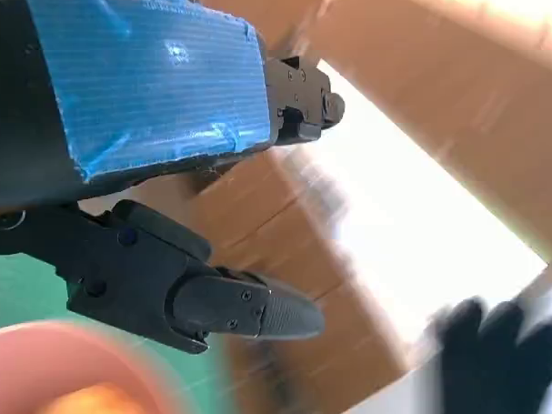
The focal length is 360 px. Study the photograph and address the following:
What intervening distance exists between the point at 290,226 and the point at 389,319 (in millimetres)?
807

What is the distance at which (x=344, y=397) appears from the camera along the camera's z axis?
1.694m

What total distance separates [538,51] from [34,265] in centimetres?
258.3

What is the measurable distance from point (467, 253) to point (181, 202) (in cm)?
204.8

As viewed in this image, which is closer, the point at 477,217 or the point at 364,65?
the point at 477,217

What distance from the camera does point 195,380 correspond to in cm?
49.7

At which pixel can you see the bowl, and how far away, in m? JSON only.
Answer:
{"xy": [68, 378], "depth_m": 0.270}

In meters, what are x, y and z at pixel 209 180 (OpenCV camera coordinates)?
(-0.524, -0.207, 2.825)

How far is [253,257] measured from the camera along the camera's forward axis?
2.239 m

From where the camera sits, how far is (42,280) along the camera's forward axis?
37.8 cm

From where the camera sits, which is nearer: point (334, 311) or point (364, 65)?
point (334, 311)

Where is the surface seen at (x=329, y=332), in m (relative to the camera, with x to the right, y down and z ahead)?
(0.279, 0.652, 1.839)

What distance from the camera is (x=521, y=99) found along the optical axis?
1962 mm

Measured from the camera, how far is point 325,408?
67.55 inches

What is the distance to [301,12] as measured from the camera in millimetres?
3093

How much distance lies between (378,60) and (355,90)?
0.275 m

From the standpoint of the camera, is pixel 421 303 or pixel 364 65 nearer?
pixel 421 303

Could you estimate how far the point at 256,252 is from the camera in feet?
7.387
